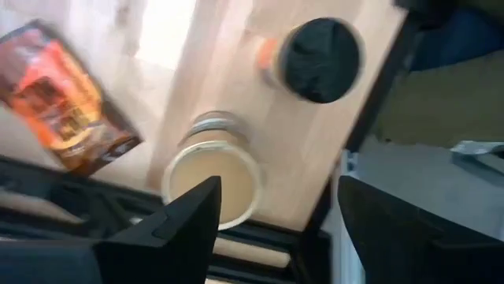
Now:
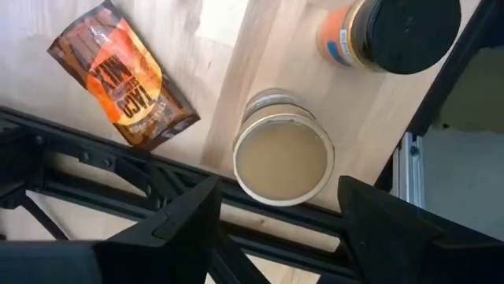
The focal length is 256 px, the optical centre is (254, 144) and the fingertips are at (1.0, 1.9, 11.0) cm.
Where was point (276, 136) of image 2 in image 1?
[205, 163]
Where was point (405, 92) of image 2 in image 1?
[338, 116]
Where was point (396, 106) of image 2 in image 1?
[332, 128]
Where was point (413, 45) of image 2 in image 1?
[325, 79]
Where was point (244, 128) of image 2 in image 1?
[176, 154]
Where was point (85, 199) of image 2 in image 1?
[5, 231]
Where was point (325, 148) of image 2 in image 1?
[251, 174]
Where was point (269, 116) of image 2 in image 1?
[200, 143]
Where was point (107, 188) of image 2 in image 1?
[32, 217]
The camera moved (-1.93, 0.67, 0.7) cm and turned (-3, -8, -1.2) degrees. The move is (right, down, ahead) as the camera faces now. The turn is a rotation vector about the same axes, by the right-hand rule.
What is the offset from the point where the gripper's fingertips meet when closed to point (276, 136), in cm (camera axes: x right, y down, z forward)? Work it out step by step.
In image 1: (205, 163)
Lens distortion: small
With the camera's turn undone = (205, 163) rotated by (3, 8, 1.2) degrees = (241, 149)
Parallax in x = 241 - 276 = -35 px
Pixels from centre = 241 - 254 = -13 px
Depth = (focal length · move right - pixels from centre · move ahead) / parallax = (256 · (-1.93) - (-13) · 0.7) / (-35) = (-494.08 - (-9.1)) / (-35) = -484.98 / (-35) = 13.9 cm
Right of the camera = (x - centre x) · depth / focal length = (276 - 254) · 13.9 / 256 = 1.2 cm
Down from the camera = (y - centre y) · depth / focal length = (136 - 144) · 13.9 / 256 = -0.4 cm
Offset = (right, down, depth) - fingertips = (1.2, -0.4, 13.9) - (1.0, 1.9, 11.0) = (0.2, -2.3, 2.9) cm
Between the fingers? no
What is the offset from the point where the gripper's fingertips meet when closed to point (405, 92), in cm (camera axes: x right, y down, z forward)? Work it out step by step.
In image 1: (338, 116)
Lens distortion: small, but there's too little parallax to triangulate reliably
Depth by eye ≈ 23.9 cm
Right of the camera ≈ 14.3 cm
Down from the camera ≈ -4.9 cm
Offset = (right, down, depth) - fingertips = (14.3, -4.9, 23.9) - (1.0, 1.9, 11.0) = (13.3, -6.8, 12.9) cm
Between the fingers? no
